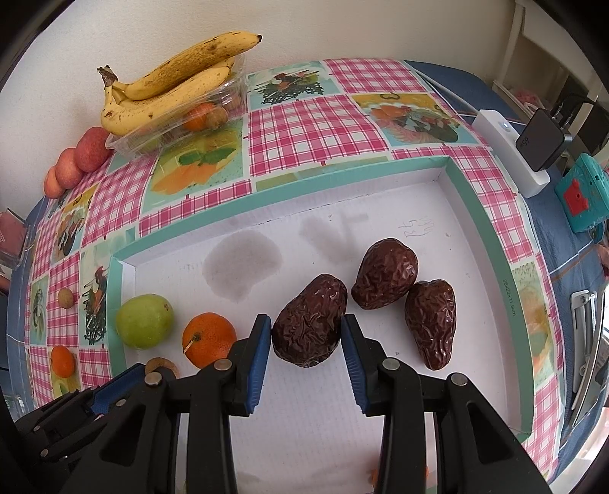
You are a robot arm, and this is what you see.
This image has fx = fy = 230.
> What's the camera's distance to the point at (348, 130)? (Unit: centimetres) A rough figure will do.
19cm.
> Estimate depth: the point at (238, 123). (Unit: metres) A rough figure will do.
0.22m.
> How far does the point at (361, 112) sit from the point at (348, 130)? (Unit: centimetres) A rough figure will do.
5cm.
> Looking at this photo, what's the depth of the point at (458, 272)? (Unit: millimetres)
141mm.
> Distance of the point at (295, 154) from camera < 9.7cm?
No.
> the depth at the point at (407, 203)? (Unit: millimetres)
162mm.
